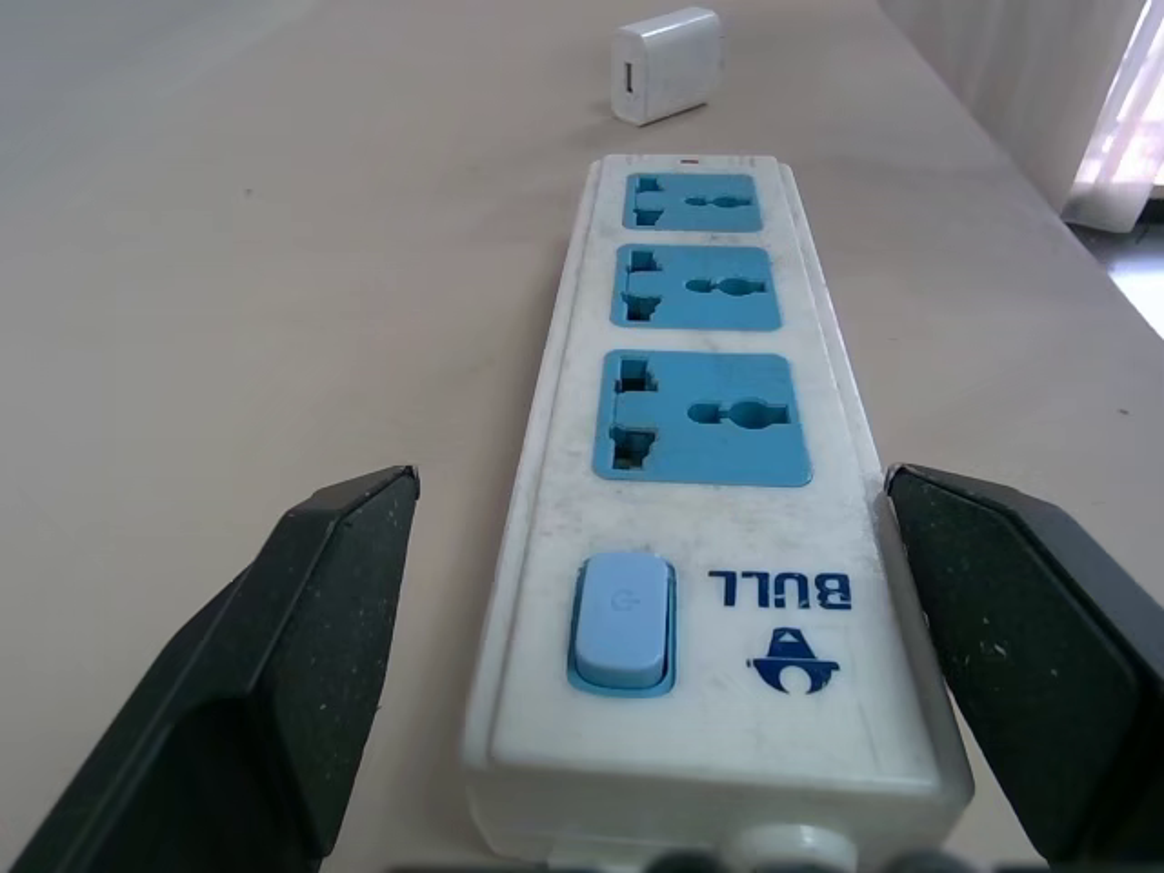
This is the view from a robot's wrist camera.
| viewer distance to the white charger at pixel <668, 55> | 263 mm |
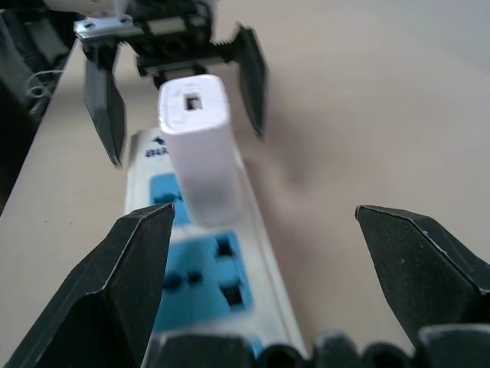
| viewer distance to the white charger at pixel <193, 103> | 125 mm |
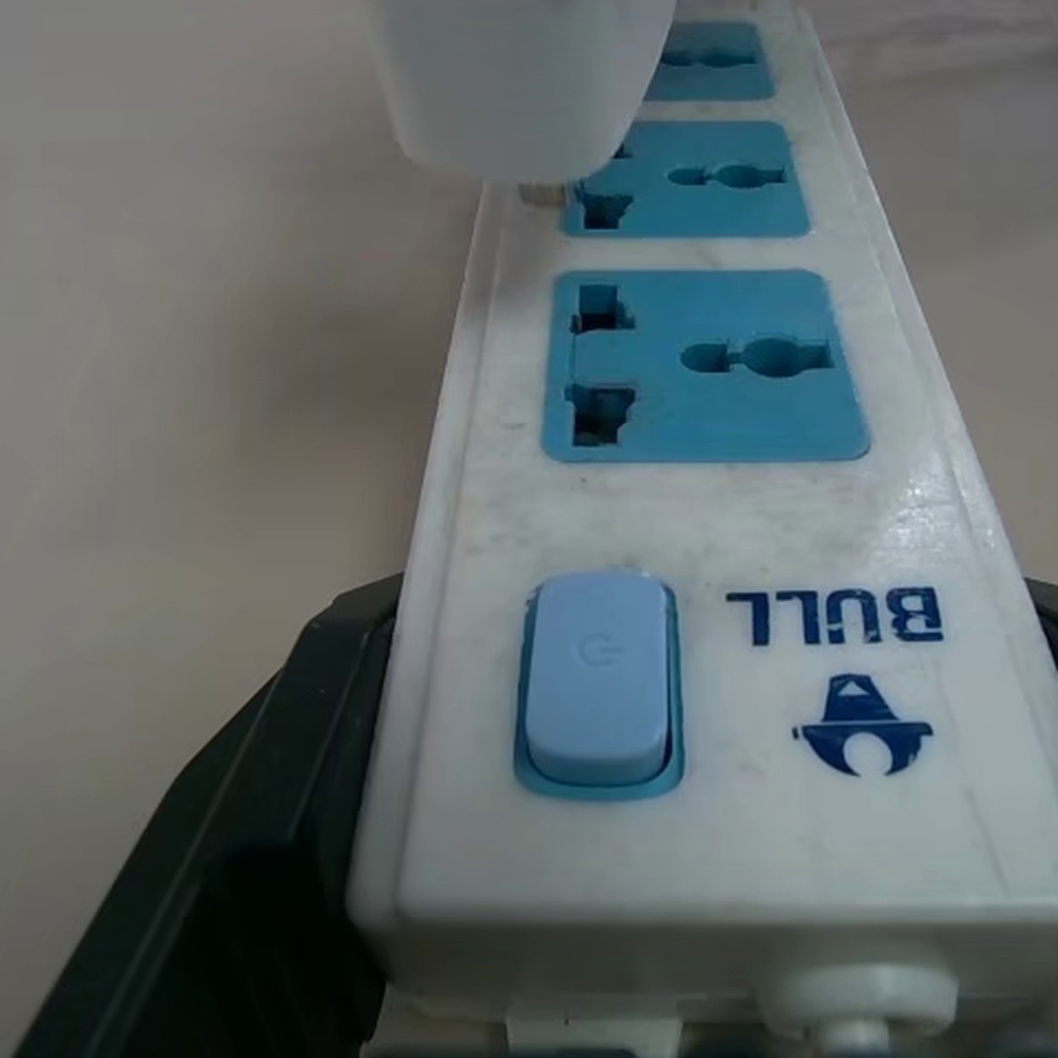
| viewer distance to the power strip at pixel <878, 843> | 60 mm |
